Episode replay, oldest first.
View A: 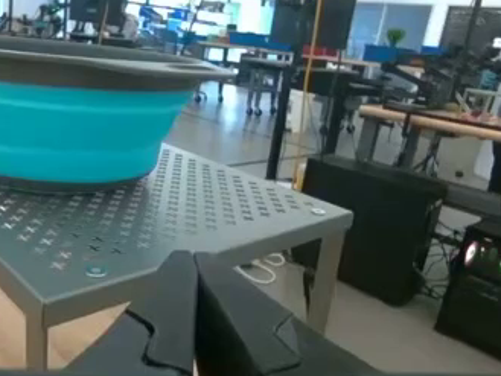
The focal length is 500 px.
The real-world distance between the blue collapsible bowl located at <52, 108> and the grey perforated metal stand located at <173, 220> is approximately 9 cm.
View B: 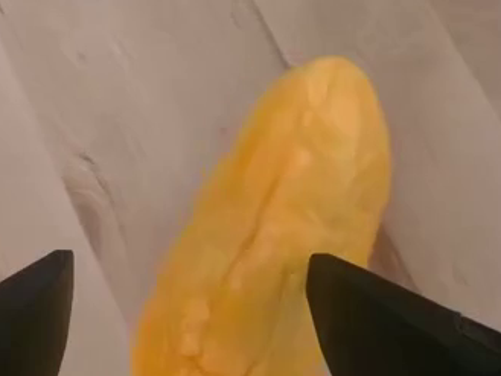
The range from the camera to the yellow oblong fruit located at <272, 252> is 12 cm.
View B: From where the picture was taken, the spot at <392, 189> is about 17 cm away.
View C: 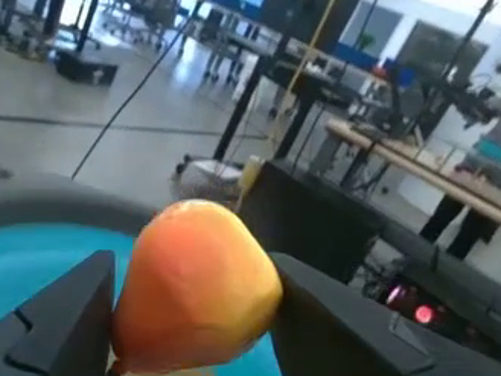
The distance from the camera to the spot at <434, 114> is 294 cm.
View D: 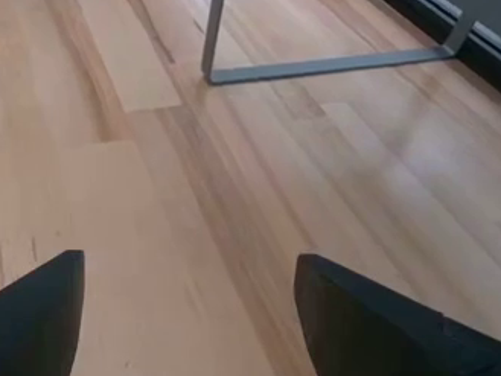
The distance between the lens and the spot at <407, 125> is 37 cm.
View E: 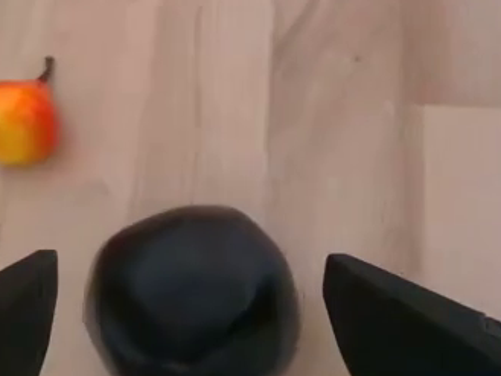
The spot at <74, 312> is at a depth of 16 cm.
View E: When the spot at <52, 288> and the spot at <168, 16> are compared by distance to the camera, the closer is the spot at <52, 288>.
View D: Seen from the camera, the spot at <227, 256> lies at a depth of 26 cm.
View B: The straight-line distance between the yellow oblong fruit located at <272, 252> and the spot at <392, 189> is 6 cm.
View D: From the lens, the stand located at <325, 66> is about 40 cm away.
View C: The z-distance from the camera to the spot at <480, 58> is 490 cm.
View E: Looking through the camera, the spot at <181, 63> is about 19 cm away.
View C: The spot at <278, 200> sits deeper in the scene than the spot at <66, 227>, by 218 cm.
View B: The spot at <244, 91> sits 17 cm from the camera.
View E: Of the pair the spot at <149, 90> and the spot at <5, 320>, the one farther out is the spot at <149, 90>.
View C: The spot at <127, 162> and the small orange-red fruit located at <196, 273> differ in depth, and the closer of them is the small orange-red fruit located at <196, 273>.
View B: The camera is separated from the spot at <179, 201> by 17 cm.
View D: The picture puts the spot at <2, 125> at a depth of 29 cm.
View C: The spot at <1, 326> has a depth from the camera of 6 cm.
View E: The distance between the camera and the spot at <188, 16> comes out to 20 cm.
